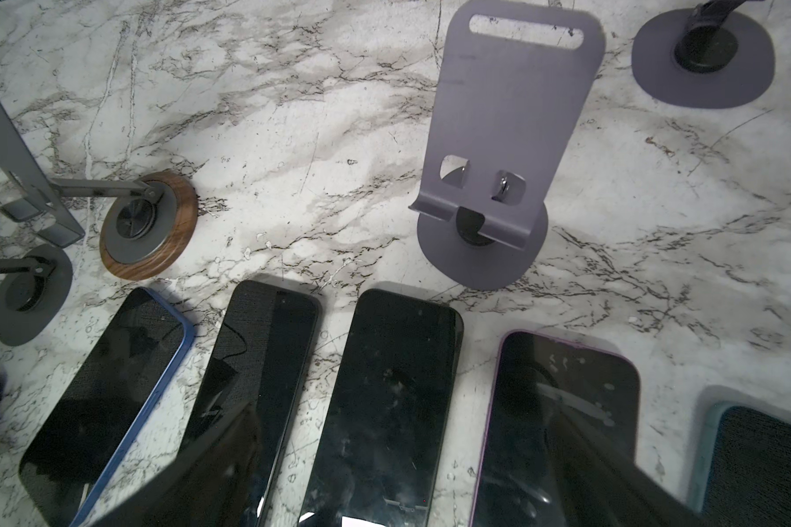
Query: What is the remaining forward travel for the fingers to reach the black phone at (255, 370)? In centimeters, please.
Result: 8.5 centimeters
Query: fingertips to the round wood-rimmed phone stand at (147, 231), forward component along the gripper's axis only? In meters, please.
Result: 0.167 meters
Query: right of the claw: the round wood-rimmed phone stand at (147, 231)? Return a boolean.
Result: false
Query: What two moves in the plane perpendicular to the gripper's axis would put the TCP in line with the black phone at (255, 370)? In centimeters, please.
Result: left 10.3 centimeters; down 6.7 centimeters
